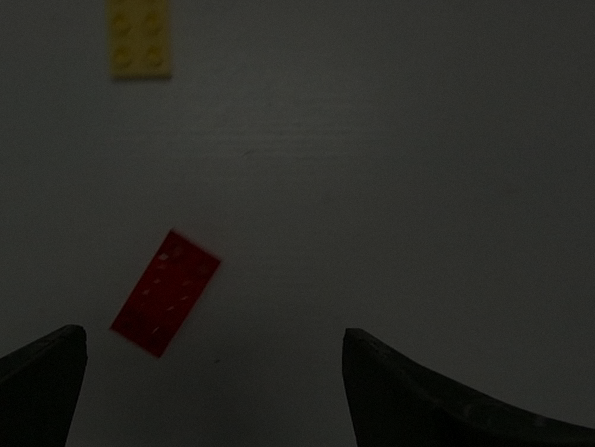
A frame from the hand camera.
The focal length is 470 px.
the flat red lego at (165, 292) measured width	3.1 cm
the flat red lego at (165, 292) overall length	6.3 cm
